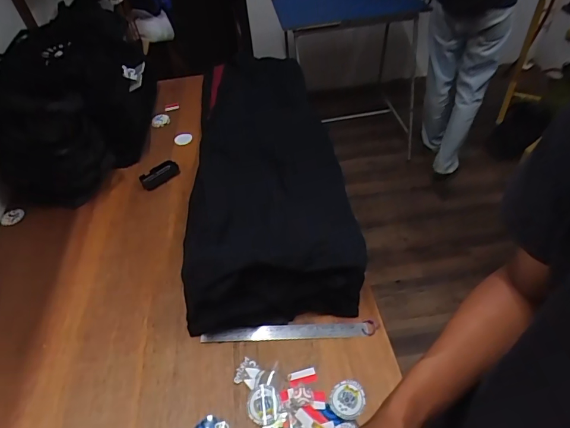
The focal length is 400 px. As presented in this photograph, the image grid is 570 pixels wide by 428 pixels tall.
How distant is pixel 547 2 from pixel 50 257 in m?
2.719

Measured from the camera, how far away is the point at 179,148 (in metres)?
1.206

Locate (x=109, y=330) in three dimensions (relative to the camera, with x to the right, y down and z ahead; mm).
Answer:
(-357, 236, 812)

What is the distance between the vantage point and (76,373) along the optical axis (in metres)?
0.761

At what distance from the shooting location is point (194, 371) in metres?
0.751

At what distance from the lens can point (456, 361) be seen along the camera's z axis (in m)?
0.422

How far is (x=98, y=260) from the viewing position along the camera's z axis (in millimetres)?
956

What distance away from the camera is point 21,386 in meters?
0.744

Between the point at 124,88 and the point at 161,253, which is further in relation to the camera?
the point at 124,88

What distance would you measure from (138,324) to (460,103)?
194.3cm

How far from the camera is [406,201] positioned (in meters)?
2.177

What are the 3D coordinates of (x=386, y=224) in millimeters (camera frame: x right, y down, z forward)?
(520, 53, 2048)

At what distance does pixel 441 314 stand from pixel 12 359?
57.83 inches

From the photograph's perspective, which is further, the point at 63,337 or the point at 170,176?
the point at 170,176

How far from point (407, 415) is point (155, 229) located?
78.9 centimetres

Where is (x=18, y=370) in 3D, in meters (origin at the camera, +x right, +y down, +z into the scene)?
(-0.518, 0.305, 0.776)

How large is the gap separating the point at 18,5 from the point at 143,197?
78.7cm

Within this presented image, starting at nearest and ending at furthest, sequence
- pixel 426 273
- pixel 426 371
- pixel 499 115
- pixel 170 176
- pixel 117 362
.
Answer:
pixel 426 371
pixel 117 362
pixel 170 176
pixel 426 273
pixel 499 115

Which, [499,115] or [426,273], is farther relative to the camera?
[499,115]

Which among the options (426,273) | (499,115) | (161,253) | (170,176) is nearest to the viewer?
(161,253)

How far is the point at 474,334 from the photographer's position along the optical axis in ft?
1.417

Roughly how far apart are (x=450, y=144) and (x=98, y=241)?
1789mm

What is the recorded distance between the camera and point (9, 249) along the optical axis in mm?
1001
